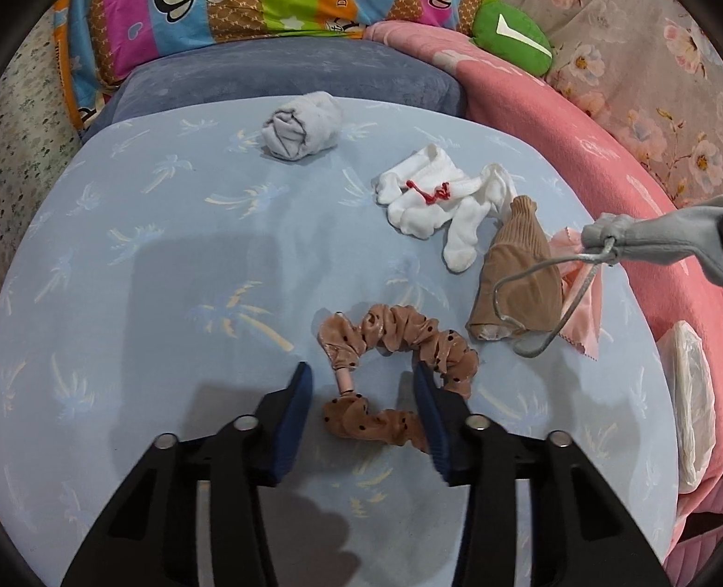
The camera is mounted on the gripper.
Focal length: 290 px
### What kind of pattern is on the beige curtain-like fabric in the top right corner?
Pink flowers

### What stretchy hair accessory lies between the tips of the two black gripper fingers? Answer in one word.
Scrunchie

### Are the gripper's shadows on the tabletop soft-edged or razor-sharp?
Soft-edged

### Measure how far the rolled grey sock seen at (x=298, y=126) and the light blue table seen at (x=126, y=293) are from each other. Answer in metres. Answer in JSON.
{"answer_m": 0.156}

